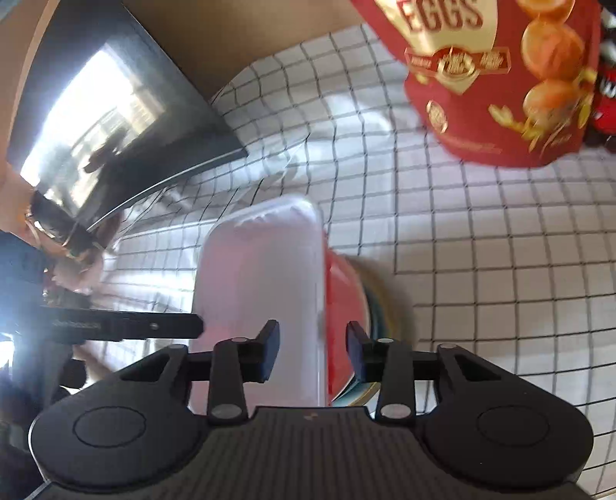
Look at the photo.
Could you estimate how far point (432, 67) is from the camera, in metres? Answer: 0.233
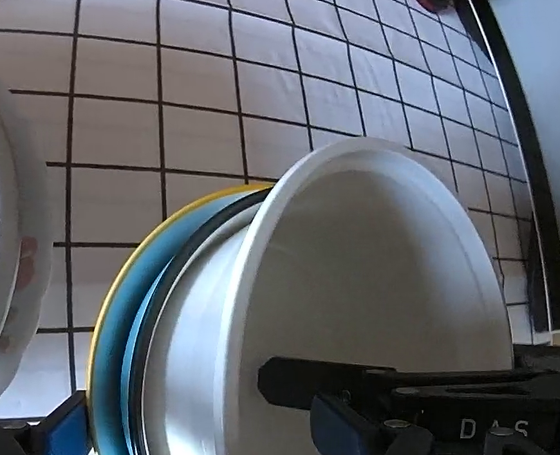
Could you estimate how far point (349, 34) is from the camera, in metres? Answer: 0.354
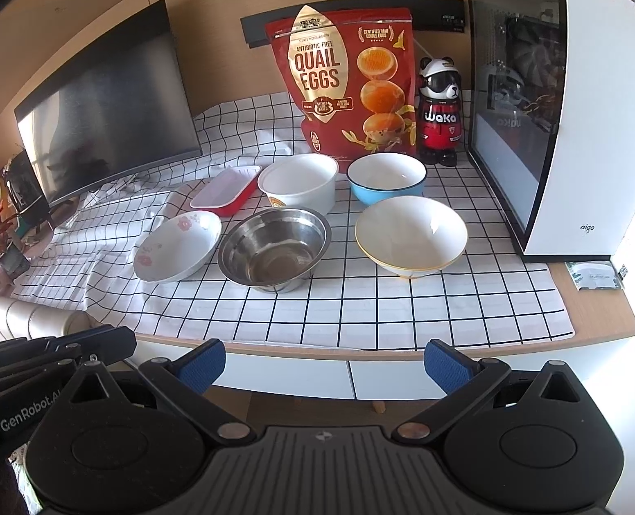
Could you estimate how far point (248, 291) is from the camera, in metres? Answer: 0.468
